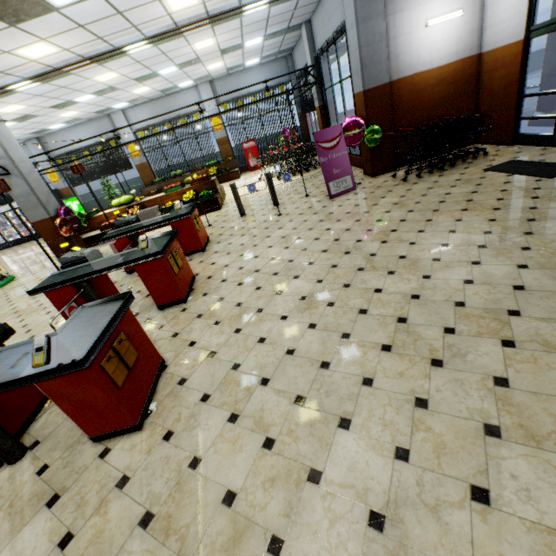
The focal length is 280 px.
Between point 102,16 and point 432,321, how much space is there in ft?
28.1

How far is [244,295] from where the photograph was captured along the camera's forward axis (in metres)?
4.35

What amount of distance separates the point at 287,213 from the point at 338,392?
227 inches

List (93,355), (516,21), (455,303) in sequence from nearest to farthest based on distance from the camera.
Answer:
(93,355) → (455,303) → (516,21)

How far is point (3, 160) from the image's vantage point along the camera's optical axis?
24.7ft

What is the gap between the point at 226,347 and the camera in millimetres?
3406

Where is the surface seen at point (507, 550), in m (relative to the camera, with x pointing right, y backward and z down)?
(1.17, -1.42, 1.39)

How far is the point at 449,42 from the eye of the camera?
7.10 meters

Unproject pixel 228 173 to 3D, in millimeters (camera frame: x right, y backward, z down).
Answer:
(-2777, -15727, -5922)

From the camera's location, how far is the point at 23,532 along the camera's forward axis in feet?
7.07

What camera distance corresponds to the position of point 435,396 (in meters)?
2.19

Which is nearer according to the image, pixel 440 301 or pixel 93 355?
pixel 93 355

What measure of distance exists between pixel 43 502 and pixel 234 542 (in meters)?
1.79

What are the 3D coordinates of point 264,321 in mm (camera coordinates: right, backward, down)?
(-177, -3648, 564)

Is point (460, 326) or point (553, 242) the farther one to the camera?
point (553, 242)

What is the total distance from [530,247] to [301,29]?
1217 cm

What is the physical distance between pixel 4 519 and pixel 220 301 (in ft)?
9.81

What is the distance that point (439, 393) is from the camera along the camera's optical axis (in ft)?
7.22

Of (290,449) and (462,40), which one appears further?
(462,40)

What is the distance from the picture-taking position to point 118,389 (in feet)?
8.21

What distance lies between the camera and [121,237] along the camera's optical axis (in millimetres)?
6230

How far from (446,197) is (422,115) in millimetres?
3877

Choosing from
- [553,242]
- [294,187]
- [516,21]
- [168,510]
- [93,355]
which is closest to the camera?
[168,510]
